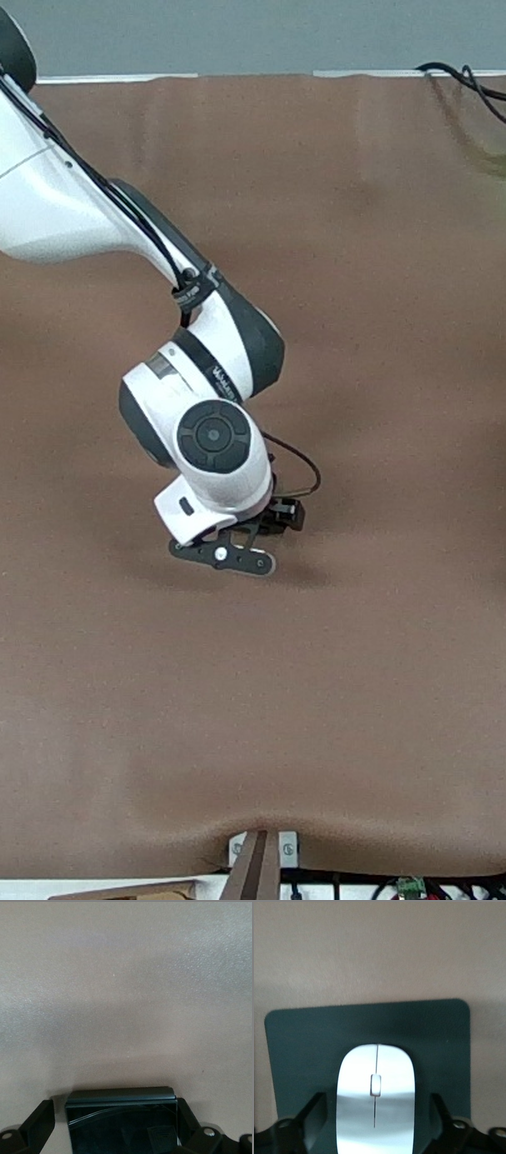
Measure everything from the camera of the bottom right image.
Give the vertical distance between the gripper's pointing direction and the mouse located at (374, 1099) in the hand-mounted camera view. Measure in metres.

up: 0.014

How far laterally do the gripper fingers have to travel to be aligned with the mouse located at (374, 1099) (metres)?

left: 0.001

